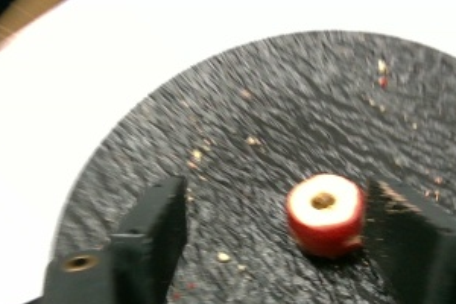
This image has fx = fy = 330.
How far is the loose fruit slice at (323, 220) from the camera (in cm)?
12.5
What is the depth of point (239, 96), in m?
0.191
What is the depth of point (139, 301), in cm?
7.0
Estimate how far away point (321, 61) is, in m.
0.183
